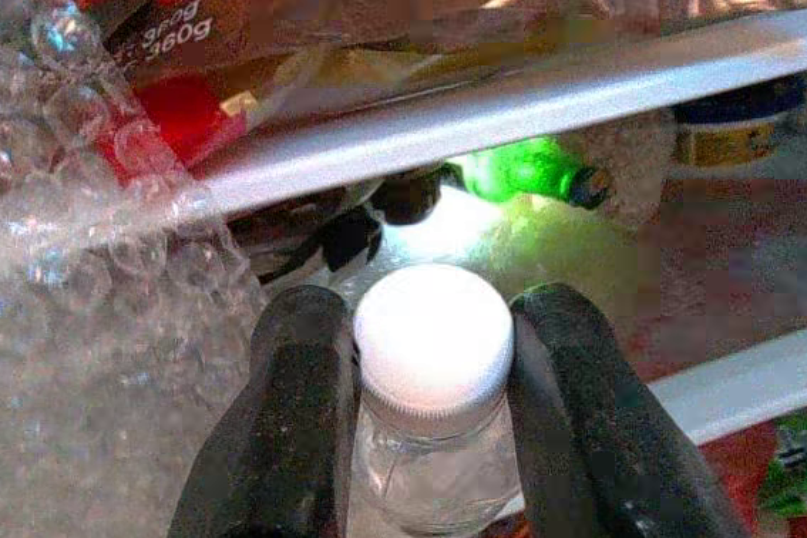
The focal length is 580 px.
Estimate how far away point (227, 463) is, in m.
0.063
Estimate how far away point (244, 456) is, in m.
0.062
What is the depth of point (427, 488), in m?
0.110
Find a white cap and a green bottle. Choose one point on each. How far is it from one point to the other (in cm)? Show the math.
White cap: at (433, 322), depth ~ 9.4 cm
Green bottle: at (534, 165), depth ~ 46.7 cm
Difference in the image plane ~ 15.1 cm
Depth difference = 46.7 - 9.4 = 37.3 cm
Distance = sqrt(difference in the image plane**2 + depth difference**2) = sqrt(15.1**2 + 37.3**2) = 40.2 cm
